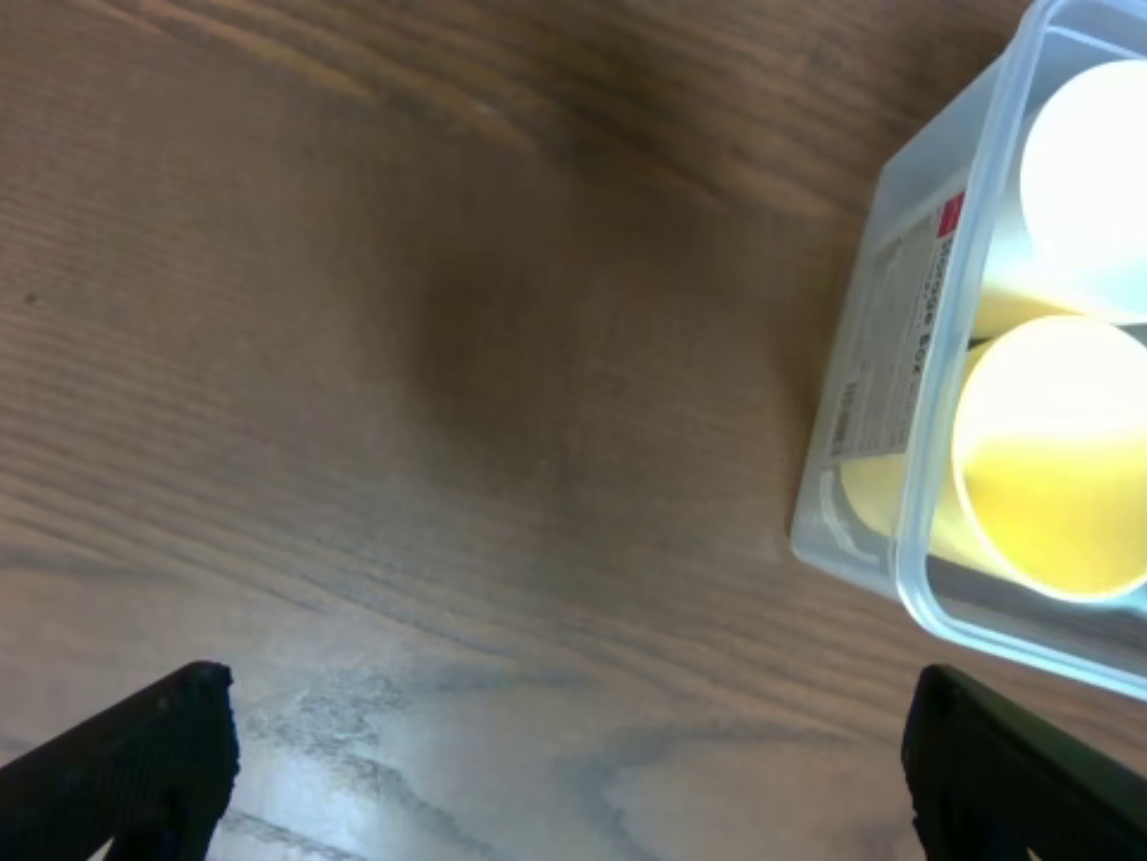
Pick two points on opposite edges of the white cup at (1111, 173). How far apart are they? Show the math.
True size: about 7.4 cm
Opposite edges: (1103, 64), (1124, 324)
Size in pixels = sqrt((1124 - 1103)^2 + (324 - 64)^2) = 261 px
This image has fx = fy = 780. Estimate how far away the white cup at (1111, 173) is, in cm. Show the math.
Distance = focal length * true size / size in pixels = 780 * 7.4 / 261 = 22.1 cm
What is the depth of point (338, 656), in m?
0.27
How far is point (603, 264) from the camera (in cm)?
28.8
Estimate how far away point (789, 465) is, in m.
0.29
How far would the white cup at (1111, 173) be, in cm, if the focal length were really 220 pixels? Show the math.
Distance = focal length * true size / size in pixels = 220 * 7.4 / 261 = 6.2 cm
